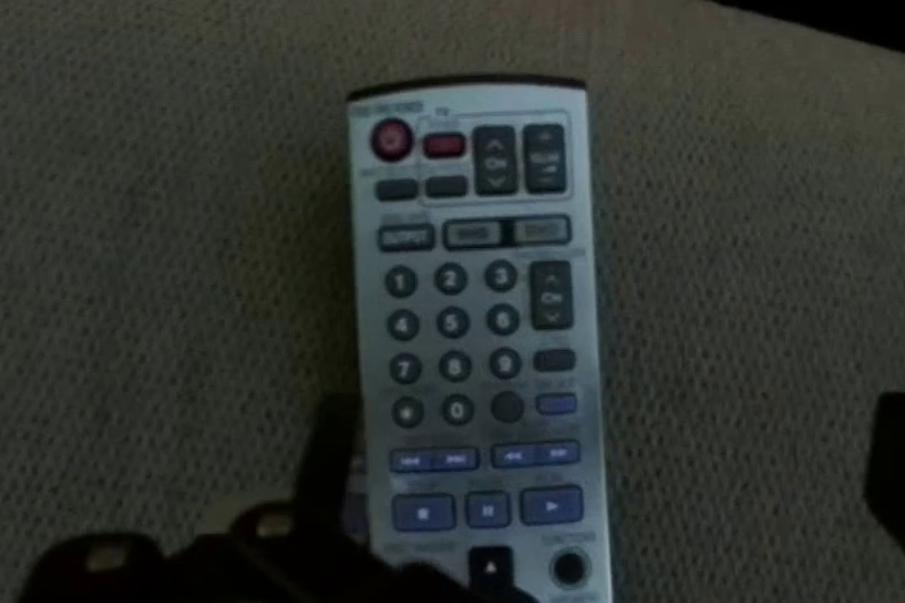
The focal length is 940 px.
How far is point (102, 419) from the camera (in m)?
0.217
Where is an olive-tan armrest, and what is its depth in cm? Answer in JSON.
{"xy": [70, 157], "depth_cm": 22.3}
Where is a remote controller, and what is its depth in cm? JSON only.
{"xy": [481, 349], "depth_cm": 20.7}
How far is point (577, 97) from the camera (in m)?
0.208
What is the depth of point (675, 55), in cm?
25.6
